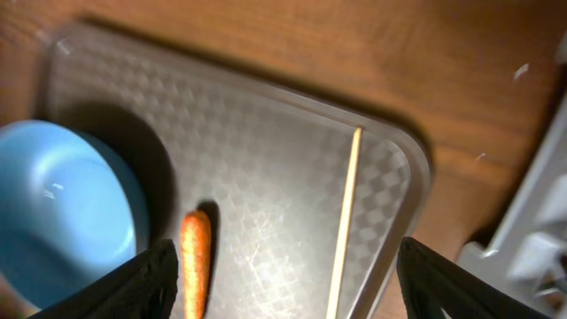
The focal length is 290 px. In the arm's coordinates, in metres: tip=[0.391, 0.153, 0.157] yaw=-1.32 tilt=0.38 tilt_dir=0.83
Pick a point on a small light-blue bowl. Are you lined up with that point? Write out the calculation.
Small light-blue bowl: pixel (75, 230)
Spot straight below the gripper: (322, 177)
Error right in the image ≈ -0.286 m
Error up in the image ≈ -0.075 m
Image right, in the arm's axes = (cos(yaw), sin(yaw)) = (cos(-1.32), sin(-1.32)) = (0.248, -0.969)
Image up, in the arm's axes = (-sin(yaw), cos(yaw)) = (0.969, 0.248)
Move = error right × image right + error up × image up = -0.286 × (0.248, -0.969) + (-0.075) × (0.969, 0.248) = (-0.144, 0.259) m
Goal = tip + move = (0.391, 0.153) + (-0.144, 0.259) = (0.247, 0.412) m
Distance to move = √((-0.144)² + 0.259²) = 0.296 m
Lined up (within 0.02 m)? 0.296 ≥ 0.02, so no
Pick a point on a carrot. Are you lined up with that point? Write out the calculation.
Carrot: pixel (196, 227)
Spot straight below the gripper: (322, 177)
Error right in the image ≈ -0.115 m
Error up in the image ≈ -0.048 m
Image right, in the arm's axes = (cos(yaw), sin(yaw)) = (cos(-1.32), sin(-1.32)) = (0.248, -0.969)
Image up, in the arm's axes = (-sin(yaw), cos(yaw)) = (0.969, 0.248)
Move = error right × image right + error up × image up = -0.115 × (0.248, -0.969) + (-0.048) × (0.969, 0.248) = (-0.075, 0.100) m
Goal = tip + move = (0.391, 0.153) + (-0.075, 0.100) = (0.316, 0.253) m
Distance to move = √((-0.075)² + 0.100²) = 0.125 m
Lined up (within 0.02 m)? 0.125 ≥ 0.02, so no
